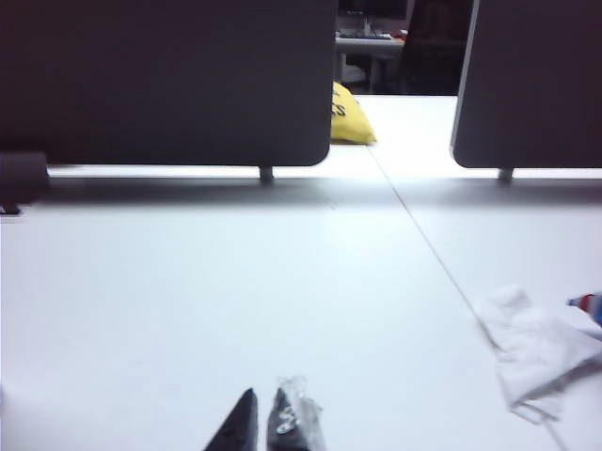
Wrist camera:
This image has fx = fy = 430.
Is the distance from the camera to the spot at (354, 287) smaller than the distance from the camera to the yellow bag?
Yes
